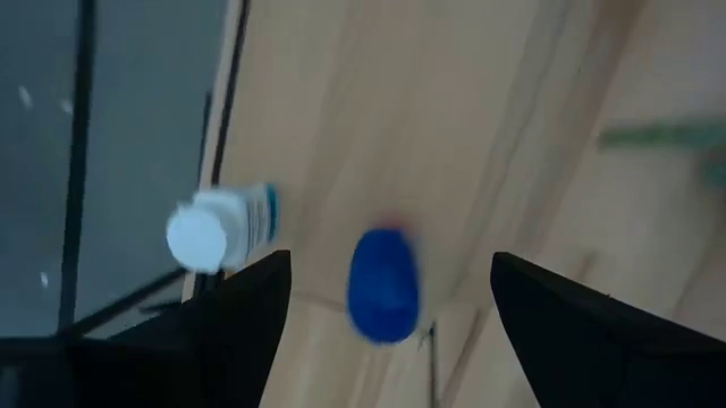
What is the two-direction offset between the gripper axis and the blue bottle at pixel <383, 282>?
In its own frame, the gripper should go toward the blue bottle at pixel <383, 282> by 0.1 centimetres left and 4.6 centimetres down.
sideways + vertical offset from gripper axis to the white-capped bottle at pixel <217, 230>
Aligning the claw with the white-capped bottle at pixel <217, 230> in gripper coordinates takes 9.5 centimetres left and 2.9 centimetres down.
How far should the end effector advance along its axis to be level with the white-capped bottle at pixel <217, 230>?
The axial distance from the jaws to the white-capped bottle at pixel <217, 230> is 9.6 centimetres.
